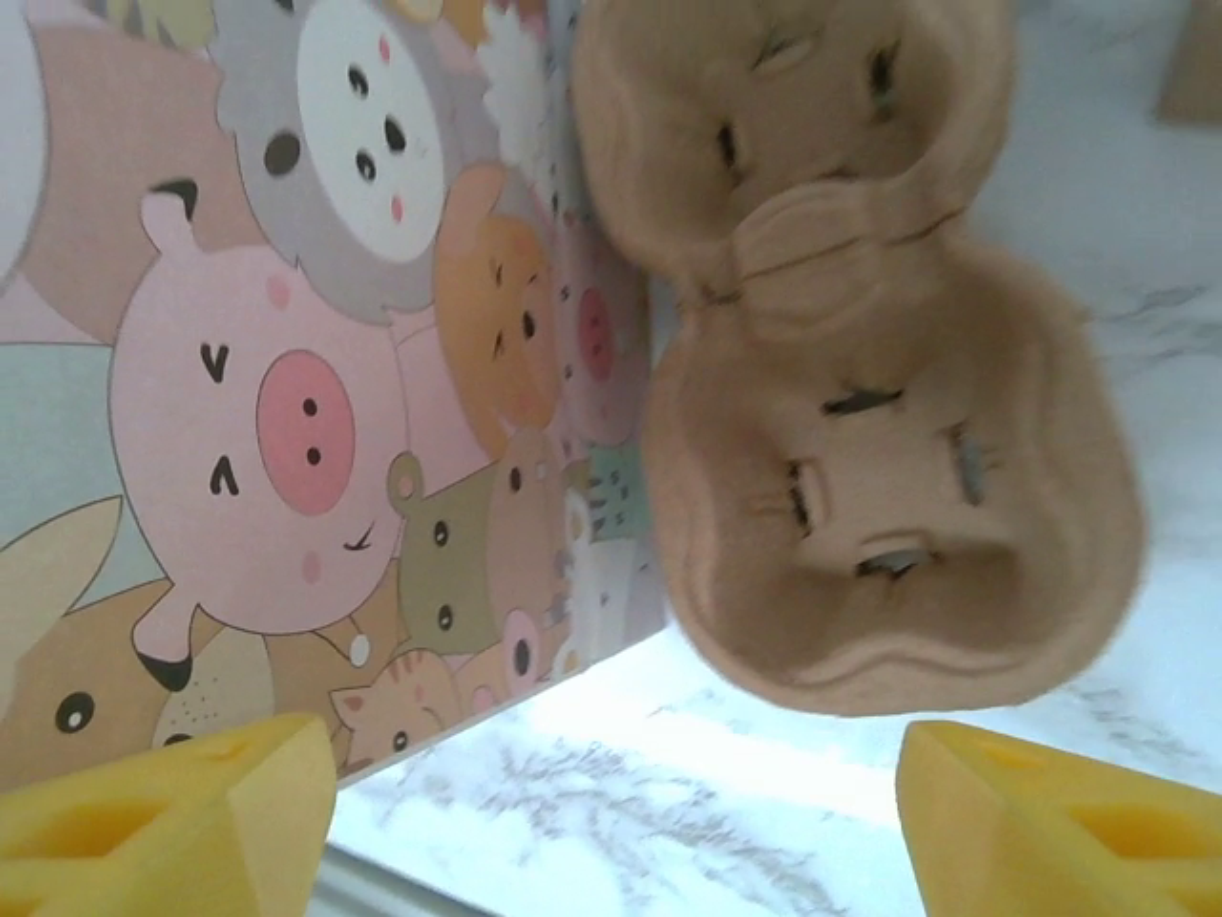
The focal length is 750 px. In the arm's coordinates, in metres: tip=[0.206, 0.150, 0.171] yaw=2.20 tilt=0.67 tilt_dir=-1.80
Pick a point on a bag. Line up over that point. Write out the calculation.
Bag: pixel (289, 383)
Where the gripper would land: (813, 633)
Gap right in the image ≈ -0.059 m
Gap up in the image ≈ 0.050 m
Image right, in the arm's axes = (cos(yaw), sin(yaw)) = (cos(2.20), sin(2.20)) = (-0.589, 0.808)
Image up, in the arm's axes = (-sin(yaw), cos(yaw)) = (-0.808, -0.589)
Move = gap right · image right + gap up · image up = -0.059 · (-0.589, 0.808) + 0.050 · (-0.808, -0.589) = (-0.006, -0.077) m
New position = tip + move = (0.206, 0.150) + (-0.006, -0.077) = (0.200, 0.073) m
Length of the move = √((-0.006)² + (-0.077)²) = 0.077 m
Lined up already (within 0.02 m)? 0.077 ≥ 0.02, so no
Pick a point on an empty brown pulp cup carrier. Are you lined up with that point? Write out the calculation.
Empty brown pulp cup carrier: pixel (860, 440)
Where the gripper would land: (813, 633)
Gap right in the image ≈ 0.008 m
Gap up in the image ≈ 0.050 m
Image right, in the arm's axes = (cos(yaw), sin(yaw)) = (cos(2.20), sin(2.20)) = (-0.589, 0.808)
Image up, in the arm's axes = (-sin(yaw), cos(yaw)) = (-0.808, -0.589)
Move = gap right · image right + gap up · image up = 0.008 · (-0.589, 0.808) + 0.050 · (-0.808, -0.589) = (-0.045, -0.023) m
New position = tip + move = (0.206, 0.150) + (-0.045, -0.023) = (0.161, 0.127) m
Length of the move = √((-0.045)² + (-0.023)²) = 0.051 m
Lined up (within 0.02 m)? 0.051 ≥ 0.02, so no
